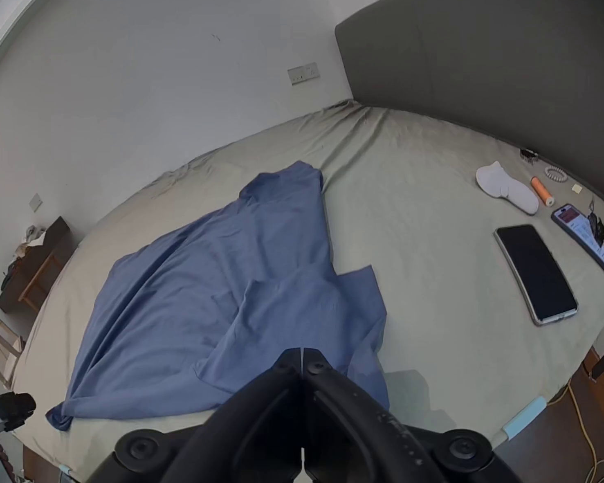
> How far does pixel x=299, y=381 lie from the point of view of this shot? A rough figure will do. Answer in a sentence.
Measured from the camera, pixel x=299, y=381 is 0.08 m away.
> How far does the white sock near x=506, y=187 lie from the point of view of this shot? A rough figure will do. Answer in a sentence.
Measured from the camera, the white sock near x=506, y=187 is 0.29 m away.
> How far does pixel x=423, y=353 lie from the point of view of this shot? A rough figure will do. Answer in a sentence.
Measured from the camera, pixel x=423, y=353 is 0.19 m away.
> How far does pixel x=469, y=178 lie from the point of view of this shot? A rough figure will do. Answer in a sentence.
Measured from the camera, pixel x=469, y=178 is 0.37 m away.
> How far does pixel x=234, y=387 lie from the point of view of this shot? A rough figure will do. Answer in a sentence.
Measured from the camera, pixel x=234, y=387 is 0.20 m away.
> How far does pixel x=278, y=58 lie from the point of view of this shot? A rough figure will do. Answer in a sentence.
Measured from the camera, pixel x=278, y=58 is 1.05 m away.
